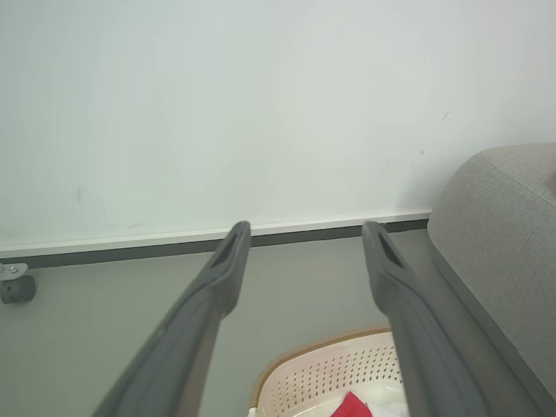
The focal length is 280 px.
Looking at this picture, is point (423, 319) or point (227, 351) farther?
point (227, 351)

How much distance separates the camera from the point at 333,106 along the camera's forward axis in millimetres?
555

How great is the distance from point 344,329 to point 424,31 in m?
0.600

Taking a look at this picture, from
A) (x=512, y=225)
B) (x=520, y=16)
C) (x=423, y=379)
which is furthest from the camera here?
(x=520, y=16)

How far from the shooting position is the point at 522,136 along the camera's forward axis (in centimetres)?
66.0

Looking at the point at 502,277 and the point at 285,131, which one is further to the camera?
the point at 285,131

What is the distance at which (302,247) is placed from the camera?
734 millimetres

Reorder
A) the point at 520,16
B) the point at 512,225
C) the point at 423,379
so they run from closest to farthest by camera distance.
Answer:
the point at 423,379
the point at 512,225
the point at 520,16

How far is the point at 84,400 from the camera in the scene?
454 millimetres

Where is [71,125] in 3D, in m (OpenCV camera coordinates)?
(-0.356, -0.143, 0.510)

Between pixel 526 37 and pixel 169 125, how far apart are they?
2.428 feet

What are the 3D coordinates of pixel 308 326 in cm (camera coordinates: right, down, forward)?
(6.4, 24.4, 56.2)

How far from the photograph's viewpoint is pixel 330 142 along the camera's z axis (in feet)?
1.959

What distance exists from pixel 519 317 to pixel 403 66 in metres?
0.493

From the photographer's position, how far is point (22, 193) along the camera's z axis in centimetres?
56.2

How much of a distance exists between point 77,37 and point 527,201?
0.745 m

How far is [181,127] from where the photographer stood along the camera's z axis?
53.9 centimetres

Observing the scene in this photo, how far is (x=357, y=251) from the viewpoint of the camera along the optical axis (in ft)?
2.362

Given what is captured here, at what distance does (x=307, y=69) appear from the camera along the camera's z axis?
1.679 ft

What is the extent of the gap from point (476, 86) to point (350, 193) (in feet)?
1.177

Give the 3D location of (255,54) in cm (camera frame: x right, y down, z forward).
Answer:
(-3.6, -26.2, 48.8)

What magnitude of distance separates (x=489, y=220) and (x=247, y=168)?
0.473 meters

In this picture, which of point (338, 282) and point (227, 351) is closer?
point (227, 351)
